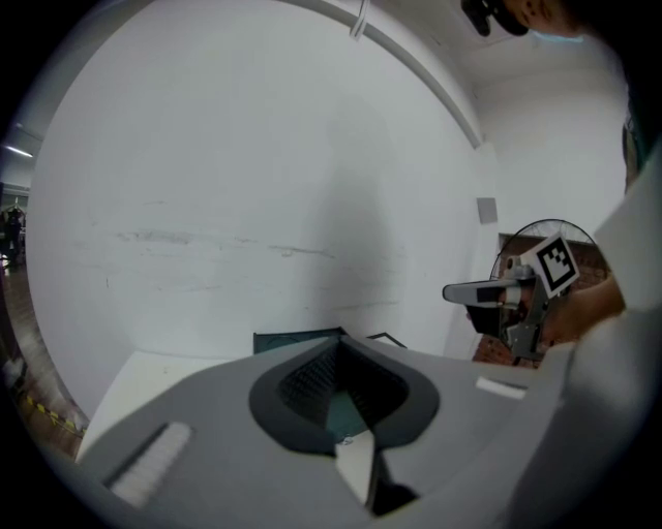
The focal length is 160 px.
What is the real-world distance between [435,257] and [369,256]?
41.9 centimetres

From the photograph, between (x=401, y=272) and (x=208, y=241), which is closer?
(x=208, y=241)

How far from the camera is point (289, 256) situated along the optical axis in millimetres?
338

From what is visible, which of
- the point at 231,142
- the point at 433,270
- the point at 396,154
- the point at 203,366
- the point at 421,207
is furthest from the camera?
the point at 433,270

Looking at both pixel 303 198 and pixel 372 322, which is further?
pixel 372 322

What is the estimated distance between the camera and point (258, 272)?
31.1 cm

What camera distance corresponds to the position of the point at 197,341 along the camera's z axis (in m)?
0.261

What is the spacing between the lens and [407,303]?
0.583 meters

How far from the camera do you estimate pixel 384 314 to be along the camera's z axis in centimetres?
52.4

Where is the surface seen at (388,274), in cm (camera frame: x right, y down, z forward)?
(18.4, 3.6, 49.9)

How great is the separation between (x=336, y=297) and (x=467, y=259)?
1048 millimetres

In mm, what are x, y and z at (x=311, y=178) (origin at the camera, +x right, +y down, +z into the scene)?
(-48, -197, 331)

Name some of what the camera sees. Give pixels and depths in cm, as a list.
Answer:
- box [295,338]: 35.2 cm

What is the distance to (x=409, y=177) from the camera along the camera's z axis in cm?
48.5

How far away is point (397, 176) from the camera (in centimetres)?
45.6

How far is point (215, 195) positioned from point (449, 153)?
1056 millimetres

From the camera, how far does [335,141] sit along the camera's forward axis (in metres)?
0.340

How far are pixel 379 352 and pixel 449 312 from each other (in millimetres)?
1106
